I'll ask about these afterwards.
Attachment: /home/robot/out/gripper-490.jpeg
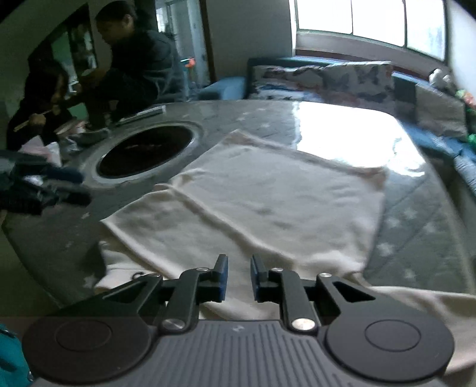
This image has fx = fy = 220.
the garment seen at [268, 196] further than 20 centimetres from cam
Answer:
Yes.
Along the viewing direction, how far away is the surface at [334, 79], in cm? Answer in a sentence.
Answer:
It's roughly 140 centimetres from the lens.
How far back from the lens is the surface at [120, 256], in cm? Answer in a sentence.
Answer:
That's 21 centimetres.
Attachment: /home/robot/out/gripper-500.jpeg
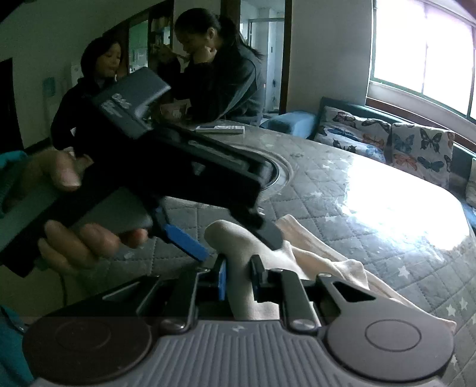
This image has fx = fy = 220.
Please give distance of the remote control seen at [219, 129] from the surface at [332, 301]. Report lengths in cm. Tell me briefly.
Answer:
Estimated: 66 centimetres.
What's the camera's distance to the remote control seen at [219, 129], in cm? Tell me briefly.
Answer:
66 centimetres, roughly.
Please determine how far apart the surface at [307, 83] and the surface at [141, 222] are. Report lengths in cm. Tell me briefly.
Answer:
About 208 centimetres.
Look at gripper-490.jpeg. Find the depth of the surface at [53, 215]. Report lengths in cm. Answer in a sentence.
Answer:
I'd estimate 29 centimetres.
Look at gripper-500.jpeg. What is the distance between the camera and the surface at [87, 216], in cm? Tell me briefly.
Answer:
Depth: 12 centimetres.
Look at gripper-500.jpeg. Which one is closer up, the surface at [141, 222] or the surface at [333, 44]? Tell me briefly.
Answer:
Looks like the surface at [141, 222].
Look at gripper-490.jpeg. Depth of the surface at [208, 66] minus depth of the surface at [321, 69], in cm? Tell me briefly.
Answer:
Roughly 41 centimetres farther from the camera.
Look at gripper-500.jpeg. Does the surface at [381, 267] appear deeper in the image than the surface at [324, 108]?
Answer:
No.
